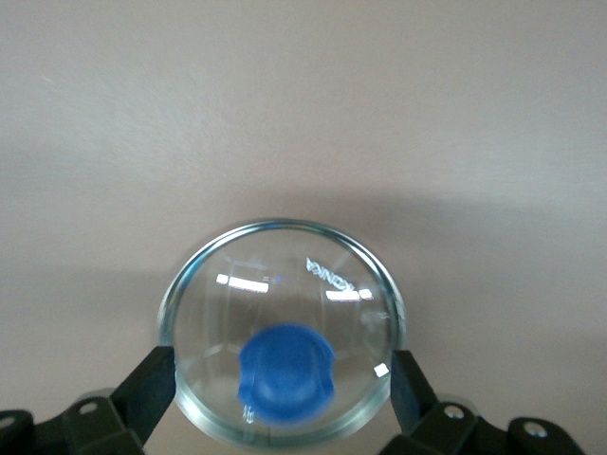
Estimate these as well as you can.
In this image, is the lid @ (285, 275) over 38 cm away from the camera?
no
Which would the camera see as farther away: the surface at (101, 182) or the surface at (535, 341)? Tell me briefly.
The surface at (535, 341), by depth.
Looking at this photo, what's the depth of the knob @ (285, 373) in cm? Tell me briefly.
About 20.7 cm.
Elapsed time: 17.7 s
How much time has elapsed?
The elapsed time is 17.7 s.
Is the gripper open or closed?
The gripper is open, with its fingers spread apart.
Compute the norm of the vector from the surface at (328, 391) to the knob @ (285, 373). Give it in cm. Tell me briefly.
Estimated: 2.9 cm.
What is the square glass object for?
The glass object is round, not square, and it looks like a lid for covering a pot or dish.
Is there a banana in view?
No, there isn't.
